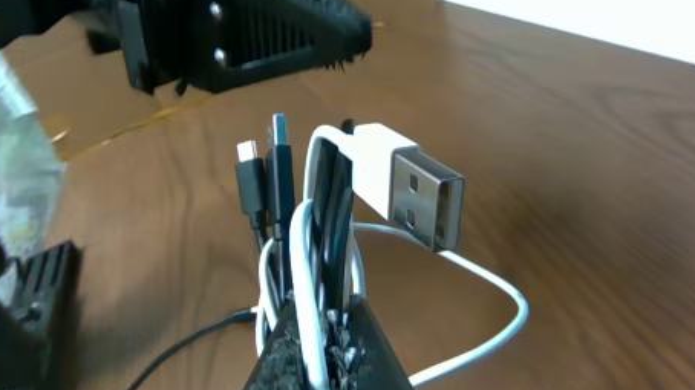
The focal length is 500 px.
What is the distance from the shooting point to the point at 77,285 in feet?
1.815

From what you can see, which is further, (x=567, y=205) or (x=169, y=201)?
(x=169, y=201)

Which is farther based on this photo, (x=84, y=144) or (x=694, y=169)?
(x=84, y=144)

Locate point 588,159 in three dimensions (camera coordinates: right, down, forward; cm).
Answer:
(22.9, -3.4, 48.5)

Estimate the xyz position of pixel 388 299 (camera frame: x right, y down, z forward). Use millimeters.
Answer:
(32, 85, 415)

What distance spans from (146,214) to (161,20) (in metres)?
0.478

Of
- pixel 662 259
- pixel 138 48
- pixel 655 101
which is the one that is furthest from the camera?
pixel 655 101

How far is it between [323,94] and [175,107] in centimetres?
32.8

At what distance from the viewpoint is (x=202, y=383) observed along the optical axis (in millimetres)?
397

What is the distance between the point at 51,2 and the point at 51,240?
50.4 cm

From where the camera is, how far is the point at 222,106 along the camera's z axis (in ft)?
2.865

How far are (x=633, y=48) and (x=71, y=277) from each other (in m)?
0.735

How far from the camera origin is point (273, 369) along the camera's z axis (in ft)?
0.221

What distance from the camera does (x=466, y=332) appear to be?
14.55 inches

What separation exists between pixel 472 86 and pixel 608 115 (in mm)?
185

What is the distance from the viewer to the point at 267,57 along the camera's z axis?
218 mm

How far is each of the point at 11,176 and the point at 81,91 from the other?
0.216 metres

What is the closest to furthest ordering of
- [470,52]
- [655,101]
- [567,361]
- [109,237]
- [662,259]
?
[567,361], [662,259], [655,101], [109,237], [470,52]

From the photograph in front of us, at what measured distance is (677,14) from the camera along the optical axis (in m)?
0.556

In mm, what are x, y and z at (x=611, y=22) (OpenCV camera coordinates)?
(339, -223, 644)

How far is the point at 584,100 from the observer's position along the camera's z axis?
57.0 cm

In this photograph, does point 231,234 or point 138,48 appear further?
point 231,234

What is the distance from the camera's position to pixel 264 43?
21.5cm
